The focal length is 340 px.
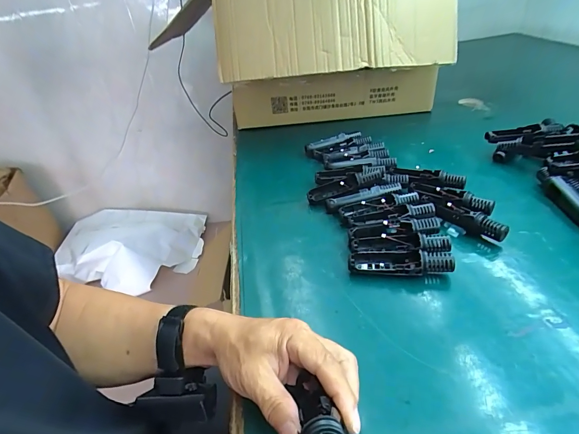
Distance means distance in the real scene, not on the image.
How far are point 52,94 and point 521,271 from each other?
179.7 cm

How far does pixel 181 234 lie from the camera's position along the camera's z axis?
163.0 centimetres

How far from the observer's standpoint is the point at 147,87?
56.78 inches

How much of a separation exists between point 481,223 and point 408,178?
0.472 feet

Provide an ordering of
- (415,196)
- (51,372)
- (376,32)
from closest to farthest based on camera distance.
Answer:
(51,372)
(415,196)
(376,32)

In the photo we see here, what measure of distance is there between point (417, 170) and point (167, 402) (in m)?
0.498

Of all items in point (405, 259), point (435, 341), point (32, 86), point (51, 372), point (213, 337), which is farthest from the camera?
point (32, 86)

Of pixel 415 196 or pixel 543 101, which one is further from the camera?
pixel 543 101

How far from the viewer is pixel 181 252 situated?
1595 millimetres

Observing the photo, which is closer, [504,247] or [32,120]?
[504,247]

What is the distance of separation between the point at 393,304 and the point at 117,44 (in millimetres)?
1505

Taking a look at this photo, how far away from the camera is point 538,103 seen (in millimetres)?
1482

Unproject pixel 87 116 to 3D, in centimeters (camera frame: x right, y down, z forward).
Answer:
(-92.0, -45.5, 152.6)

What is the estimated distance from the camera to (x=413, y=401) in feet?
0.987

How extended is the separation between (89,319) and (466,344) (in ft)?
1.244

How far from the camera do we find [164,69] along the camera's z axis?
137.9 centimetres

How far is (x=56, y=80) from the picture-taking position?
4.727 feet

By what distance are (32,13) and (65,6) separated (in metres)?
0.131

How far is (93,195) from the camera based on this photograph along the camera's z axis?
5.895 ft

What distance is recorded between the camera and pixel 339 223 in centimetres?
51.9

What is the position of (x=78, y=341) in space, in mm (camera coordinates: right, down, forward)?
(-207, 122, 329)

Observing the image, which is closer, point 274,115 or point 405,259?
point 405,259

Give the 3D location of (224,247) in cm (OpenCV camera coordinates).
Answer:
(-31.9, 14.9, 166.1)
